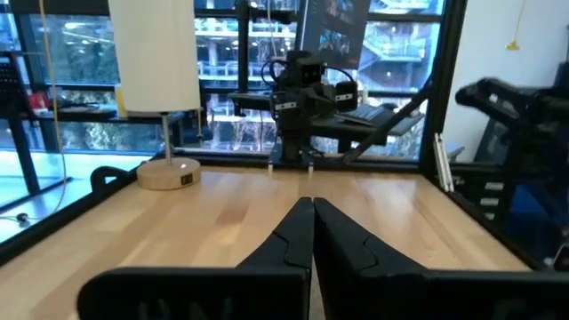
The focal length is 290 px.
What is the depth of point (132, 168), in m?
0.661
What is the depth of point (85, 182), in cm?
268.6
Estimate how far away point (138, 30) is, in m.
0.526
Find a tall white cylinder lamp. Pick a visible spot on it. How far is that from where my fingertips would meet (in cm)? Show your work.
Where the fingertips would meet: pixel (313, 213), depth ≈ 11.0 cm
Tall white cylinder lamp: pixel (156, 53), depth ≈ 54.3 cm
Ahead = object depth - fingertip depth = 54.3 - 11.0 = 43.3 cm
Right of the fingertips ≈ -25.8 cm
Down from the fingertips ≈ -22.6 cm
Distance = √(ahead² + right² + down²) = √(43.3² + (-25.8)² + (-22.6)²) = 55.2 cm
